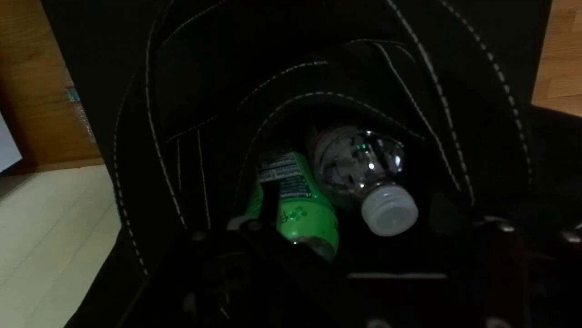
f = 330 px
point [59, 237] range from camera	570 mm
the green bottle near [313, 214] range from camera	187 mm
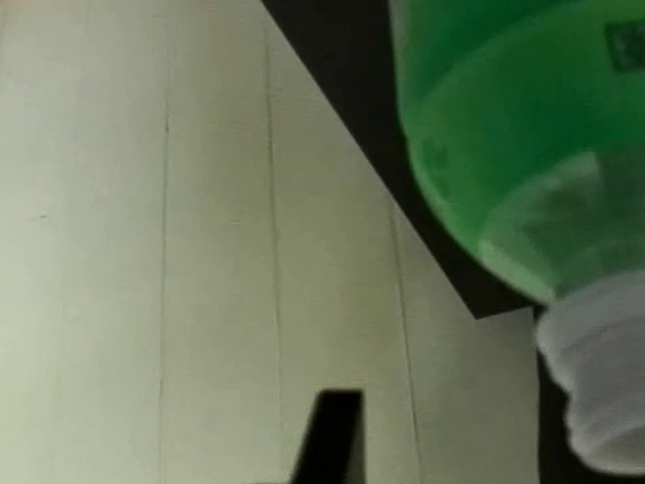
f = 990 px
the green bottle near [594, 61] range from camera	136 mm
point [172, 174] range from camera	716 mm
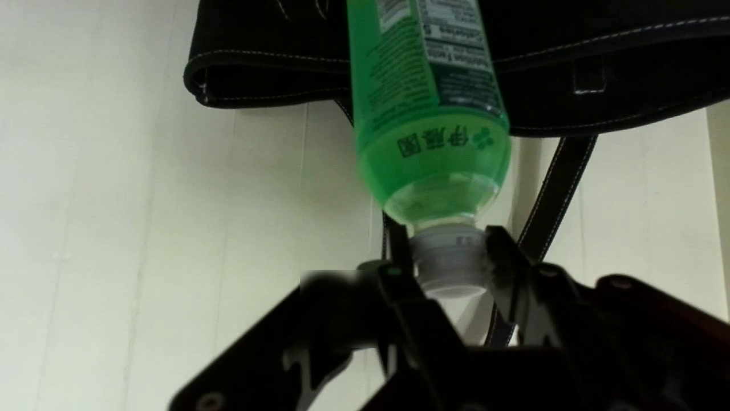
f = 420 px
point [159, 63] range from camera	478 mm
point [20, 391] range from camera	415 mm
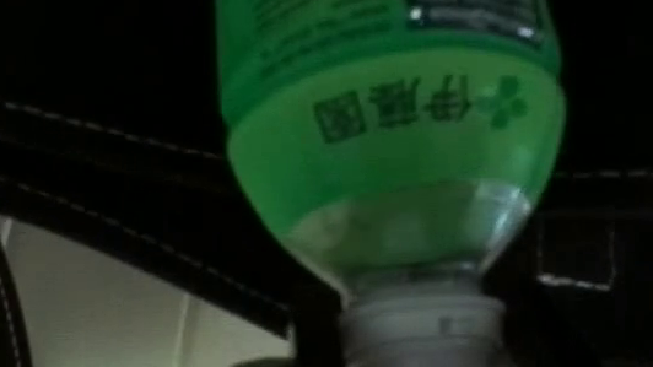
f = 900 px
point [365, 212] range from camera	153 mm
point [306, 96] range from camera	150 mm
